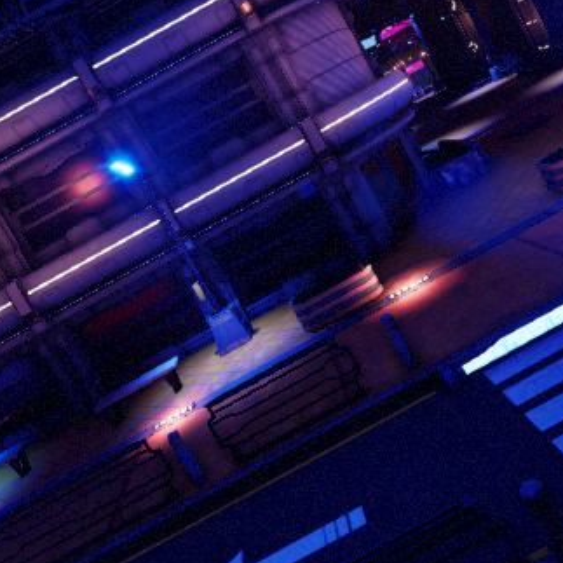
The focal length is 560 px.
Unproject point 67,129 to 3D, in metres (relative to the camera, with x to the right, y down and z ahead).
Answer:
(-6.23, -4.45, 15.53)

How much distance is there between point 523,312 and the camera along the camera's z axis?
1013 cm

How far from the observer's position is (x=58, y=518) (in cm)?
1267

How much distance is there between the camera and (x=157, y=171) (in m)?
16.4

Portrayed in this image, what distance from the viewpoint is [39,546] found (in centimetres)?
1199

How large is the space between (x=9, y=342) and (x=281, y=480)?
35.7 ft

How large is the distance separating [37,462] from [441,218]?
45.0 ft

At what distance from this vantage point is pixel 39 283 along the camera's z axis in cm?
1632

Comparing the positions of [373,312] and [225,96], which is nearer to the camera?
[373,312]

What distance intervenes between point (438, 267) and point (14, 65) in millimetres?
13573

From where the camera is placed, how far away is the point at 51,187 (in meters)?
16.9

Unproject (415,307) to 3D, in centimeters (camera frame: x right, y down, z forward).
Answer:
(295, 46, 1263)

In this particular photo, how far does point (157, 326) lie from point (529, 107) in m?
19.7

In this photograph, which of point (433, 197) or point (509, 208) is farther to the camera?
point (433, 197)

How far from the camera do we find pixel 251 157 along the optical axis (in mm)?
15787

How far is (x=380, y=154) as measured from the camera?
18.3 m

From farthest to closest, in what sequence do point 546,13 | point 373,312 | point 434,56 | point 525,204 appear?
1. point 434,56
2. point 546,13
3. point 525,204
4. point 373,312

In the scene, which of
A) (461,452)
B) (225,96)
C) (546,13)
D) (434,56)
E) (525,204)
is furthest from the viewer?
(434,56)

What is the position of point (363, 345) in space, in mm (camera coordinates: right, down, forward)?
(1730, 1251, 12309)

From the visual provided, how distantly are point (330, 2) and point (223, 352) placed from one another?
1154 cm

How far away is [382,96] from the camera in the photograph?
16.3 m

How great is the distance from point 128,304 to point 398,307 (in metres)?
8.93

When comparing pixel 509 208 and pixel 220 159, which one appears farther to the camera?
pixel 220 159
